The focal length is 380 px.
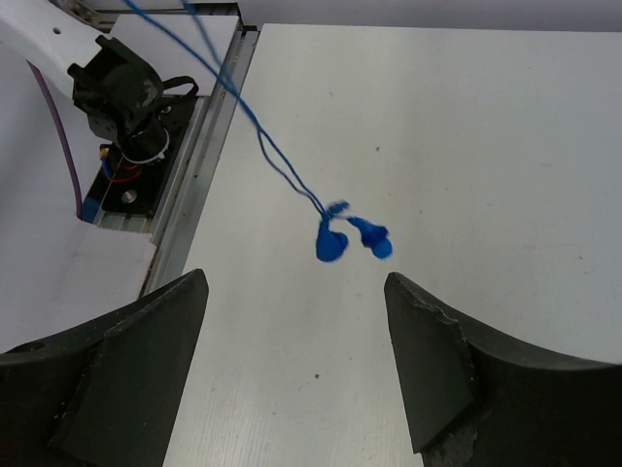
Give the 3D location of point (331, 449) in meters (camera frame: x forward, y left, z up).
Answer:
(0.344, -0.019, -0.191)

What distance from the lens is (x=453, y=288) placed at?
0.402 metres

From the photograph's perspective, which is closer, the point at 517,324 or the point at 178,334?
the point at 178,334

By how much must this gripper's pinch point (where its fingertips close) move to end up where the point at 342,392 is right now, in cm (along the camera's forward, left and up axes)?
(21.6, -3.6, -13.1)

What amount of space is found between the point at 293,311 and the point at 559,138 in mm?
399

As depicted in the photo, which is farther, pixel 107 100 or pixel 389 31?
pixel 389 31

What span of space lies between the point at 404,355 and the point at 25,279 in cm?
49.2

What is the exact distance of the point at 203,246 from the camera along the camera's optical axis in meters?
0.448

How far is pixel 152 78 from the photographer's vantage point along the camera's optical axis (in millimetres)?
417

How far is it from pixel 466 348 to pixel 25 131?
2.267ft

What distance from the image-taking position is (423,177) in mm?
468

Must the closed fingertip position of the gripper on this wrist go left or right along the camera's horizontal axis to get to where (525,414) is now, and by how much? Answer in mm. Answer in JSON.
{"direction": "right", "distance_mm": 38}

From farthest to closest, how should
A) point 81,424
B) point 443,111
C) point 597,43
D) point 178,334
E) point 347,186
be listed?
point 597,43
point 443,111
point 347,186
point 178,334
point 81,424

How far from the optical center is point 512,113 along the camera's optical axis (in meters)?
0.503

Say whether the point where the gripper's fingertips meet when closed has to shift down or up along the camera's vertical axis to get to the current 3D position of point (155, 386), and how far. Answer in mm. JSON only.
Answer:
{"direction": "down", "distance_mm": 23}

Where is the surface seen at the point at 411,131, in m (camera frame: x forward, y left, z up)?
(0.502, -0.132, 0.142)

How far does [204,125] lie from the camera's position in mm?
545

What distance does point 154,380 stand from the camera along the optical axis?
0.330ft

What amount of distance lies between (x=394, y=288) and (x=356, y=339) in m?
0.262

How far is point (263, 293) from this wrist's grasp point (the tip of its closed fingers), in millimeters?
275

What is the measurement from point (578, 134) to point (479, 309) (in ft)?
0.917

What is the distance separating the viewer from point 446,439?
8.5cm

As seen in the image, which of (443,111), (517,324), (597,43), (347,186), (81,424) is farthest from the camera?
(597,43)

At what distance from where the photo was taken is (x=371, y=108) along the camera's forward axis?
0.526m

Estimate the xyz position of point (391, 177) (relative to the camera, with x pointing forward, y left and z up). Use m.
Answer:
(0.471, -0.099, 0.076)

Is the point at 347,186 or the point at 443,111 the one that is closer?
the point at 347,186
